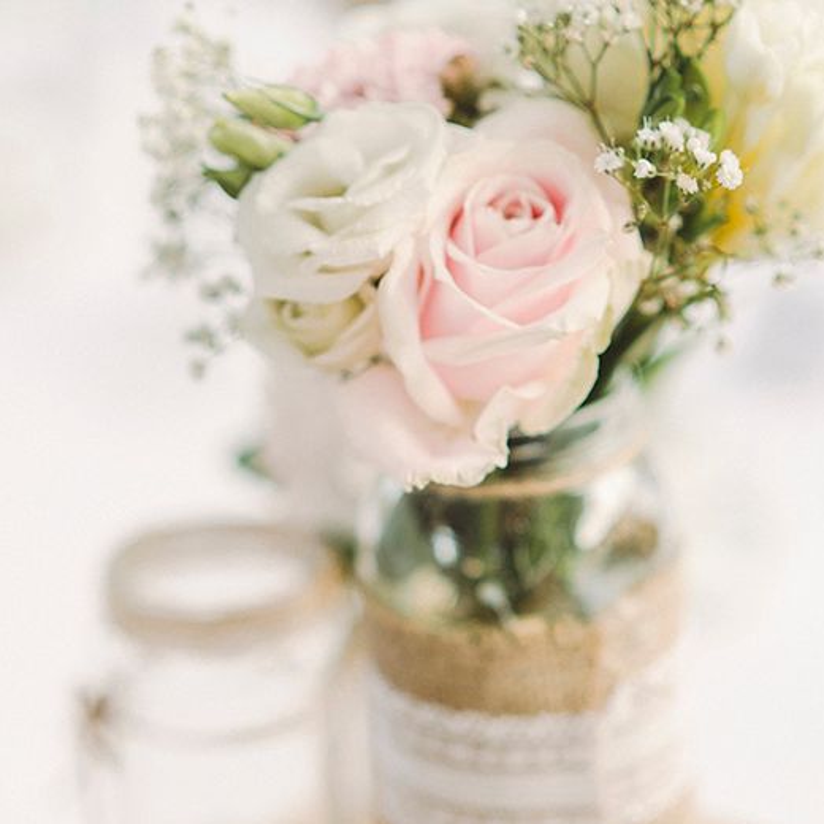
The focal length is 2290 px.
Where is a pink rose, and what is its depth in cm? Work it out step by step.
Pixel: (498, 300)
Edges: (409, 484), (583, 119)
Size in the image = √((583 - 409)² + (484 - 119)²) = 404 px
True size ≈ 10.0 cm
Depth = focal length × true size / size in the image = 2290 × 10.0 / 404 = 56.7 cm
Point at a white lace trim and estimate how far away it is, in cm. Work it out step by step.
Pixel: (530, 775)
Edges: (377, 785), (685, 766)
Size in the image = √((685 - 377)² + (785 - 766)²) = 309 px
True size ≈ 8.9 cm
Depth = focal length × true size / size in the image = 2290 × 8.9 / 309 = 66.0 cm
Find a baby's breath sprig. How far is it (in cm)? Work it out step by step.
Pixel: (203, 160)
Edges: (190, 11), (200, 370)
Size in the image = √((200 - 190)² + (370 - 11)²) = 359 px
True size ≈ 9.7 cm
Depth = focal length × true size / size in the image = 2290 × 9.7 / 359 = 61.9 cm
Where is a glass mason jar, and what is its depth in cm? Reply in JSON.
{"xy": [531, 704], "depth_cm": 65.2}
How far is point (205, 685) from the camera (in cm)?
76.8
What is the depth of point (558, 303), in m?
0.563
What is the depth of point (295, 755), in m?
0.811
